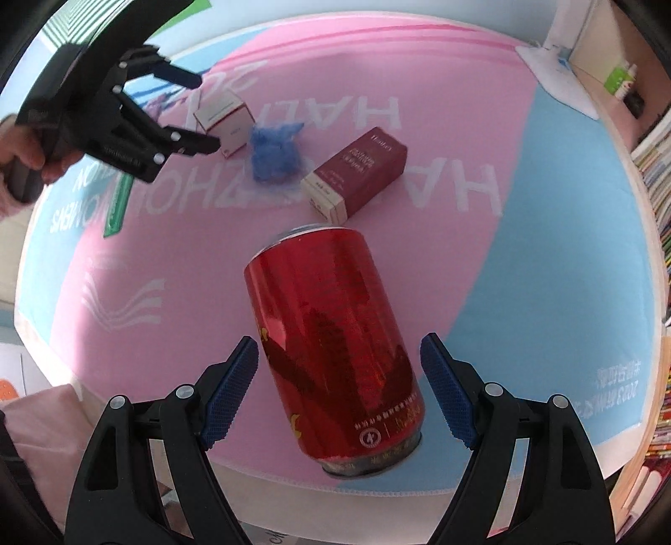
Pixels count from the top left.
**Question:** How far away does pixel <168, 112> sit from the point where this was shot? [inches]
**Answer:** 8.8

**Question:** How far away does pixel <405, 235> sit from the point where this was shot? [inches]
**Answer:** 6.2

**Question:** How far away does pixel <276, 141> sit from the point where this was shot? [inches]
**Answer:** 6.2

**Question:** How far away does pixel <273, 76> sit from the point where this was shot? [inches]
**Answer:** 8.4

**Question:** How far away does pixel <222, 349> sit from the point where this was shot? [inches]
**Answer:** 6.0

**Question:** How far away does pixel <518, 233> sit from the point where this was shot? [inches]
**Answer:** 5.9

